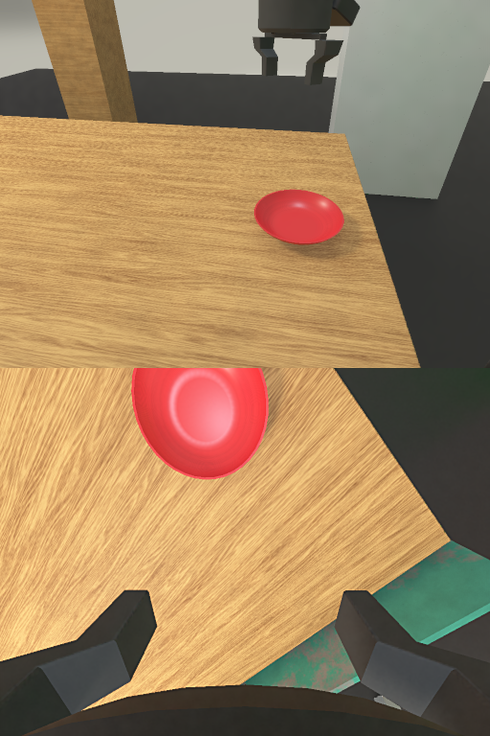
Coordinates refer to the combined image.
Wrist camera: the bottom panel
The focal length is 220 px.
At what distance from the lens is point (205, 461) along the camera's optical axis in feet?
1.035

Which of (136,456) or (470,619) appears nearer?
(136,456)

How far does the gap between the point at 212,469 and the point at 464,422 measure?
3.990ft

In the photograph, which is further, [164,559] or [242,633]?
[242,633]

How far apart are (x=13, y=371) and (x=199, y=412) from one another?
227 mm

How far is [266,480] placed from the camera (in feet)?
1.132

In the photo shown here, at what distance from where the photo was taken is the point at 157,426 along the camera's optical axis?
28.9cm

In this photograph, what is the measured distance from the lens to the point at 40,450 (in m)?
0.309

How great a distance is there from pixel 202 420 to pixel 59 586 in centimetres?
41.8

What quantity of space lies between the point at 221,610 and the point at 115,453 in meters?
0.349

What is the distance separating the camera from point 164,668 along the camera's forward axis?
0.575 metres

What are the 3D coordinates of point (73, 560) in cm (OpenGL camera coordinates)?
(-31.8, -1.5, -39.9)

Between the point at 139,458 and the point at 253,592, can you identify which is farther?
the point at 253,592

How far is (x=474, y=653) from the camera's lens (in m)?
1.743

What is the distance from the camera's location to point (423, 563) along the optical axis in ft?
1.527

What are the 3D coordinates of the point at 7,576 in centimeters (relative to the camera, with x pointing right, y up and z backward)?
(-45.2, -4.6, -41.0)

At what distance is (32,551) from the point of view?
1.269 ft
